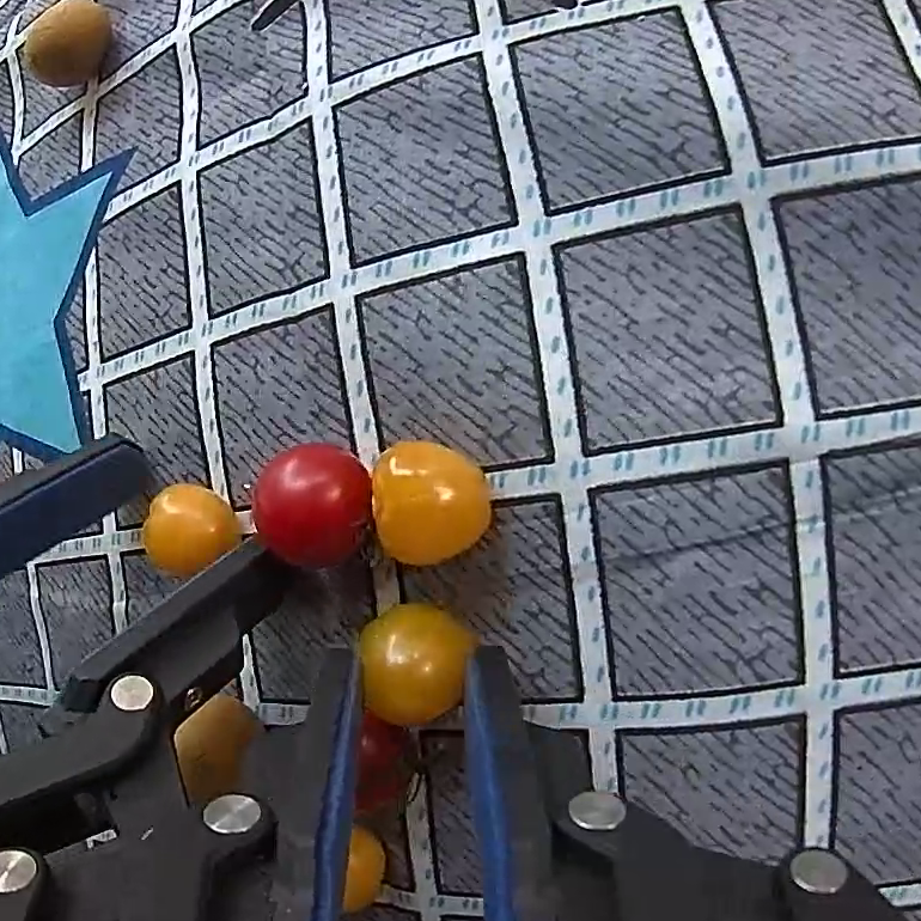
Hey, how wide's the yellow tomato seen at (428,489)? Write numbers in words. two centimetres
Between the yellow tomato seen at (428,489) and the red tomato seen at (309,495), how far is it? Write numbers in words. two centimetres
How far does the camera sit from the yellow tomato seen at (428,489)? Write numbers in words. twelve centimetres
